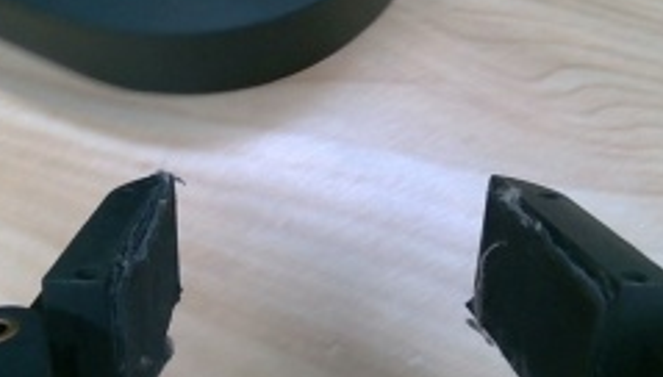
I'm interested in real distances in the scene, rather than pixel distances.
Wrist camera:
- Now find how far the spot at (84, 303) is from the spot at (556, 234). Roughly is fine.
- 0.06 m.
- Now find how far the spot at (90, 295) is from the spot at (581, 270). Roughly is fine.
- 0.06 m.
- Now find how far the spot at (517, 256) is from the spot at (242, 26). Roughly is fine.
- 0.09 m.
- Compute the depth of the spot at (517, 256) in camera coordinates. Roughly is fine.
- 0.09 m.
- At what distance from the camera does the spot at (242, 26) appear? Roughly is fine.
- 0.15 m.
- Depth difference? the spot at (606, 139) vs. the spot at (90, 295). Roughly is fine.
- 0.11 m.
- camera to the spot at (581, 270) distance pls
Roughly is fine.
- 0.08 m.
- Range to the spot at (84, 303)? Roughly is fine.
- 0.07 m.
